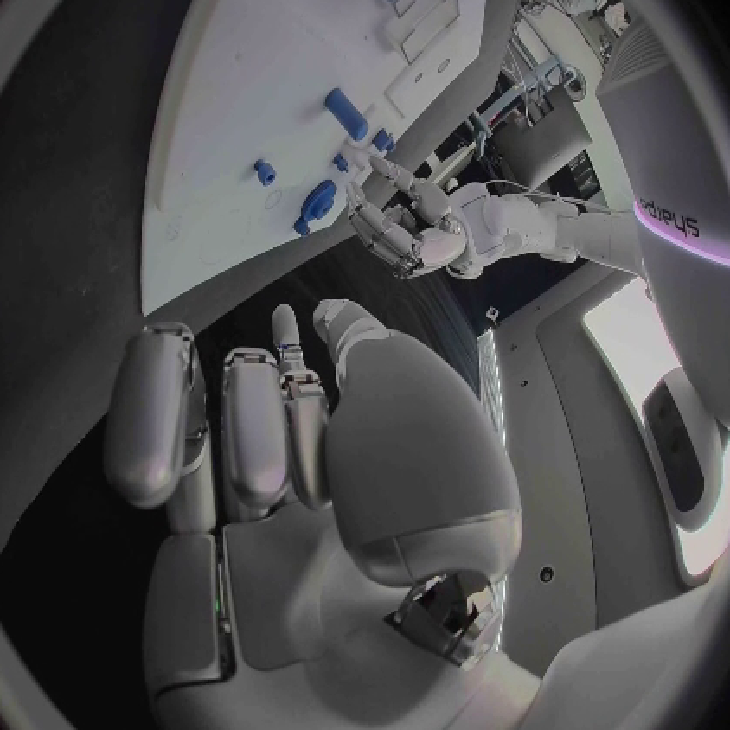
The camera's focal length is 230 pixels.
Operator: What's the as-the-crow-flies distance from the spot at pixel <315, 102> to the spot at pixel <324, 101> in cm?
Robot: ~1.0 centimeters
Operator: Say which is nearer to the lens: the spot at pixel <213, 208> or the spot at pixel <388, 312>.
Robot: The spot at pixel <213, 208>
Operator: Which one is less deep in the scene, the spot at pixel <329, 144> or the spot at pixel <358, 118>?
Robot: The spot at pixel <358, 118>
